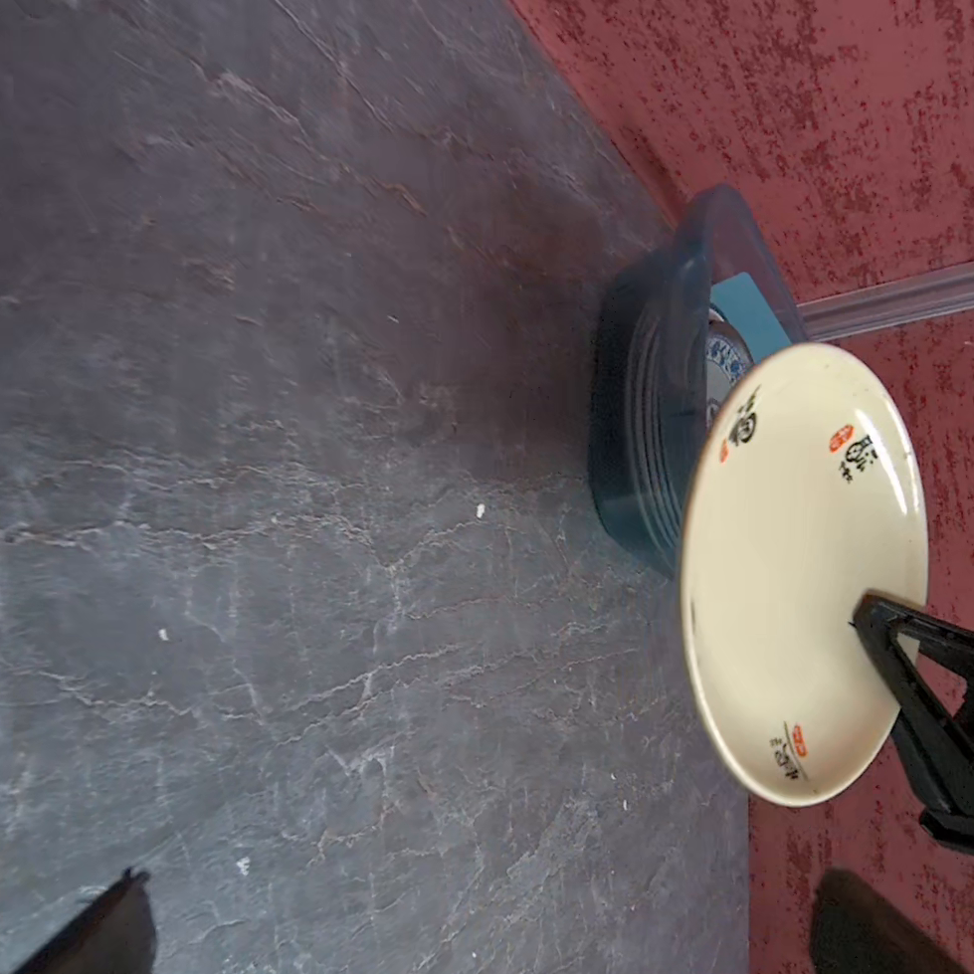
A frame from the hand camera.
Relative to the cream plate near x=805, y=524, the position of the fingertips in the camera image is lower.
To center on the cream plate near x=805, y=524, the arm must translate right.
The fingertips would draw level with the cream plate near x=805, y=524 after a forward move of 173 millimetres.
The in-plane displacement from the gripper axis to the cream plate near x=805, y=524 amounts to 129 millimetres to the right and 30 millimetres down.
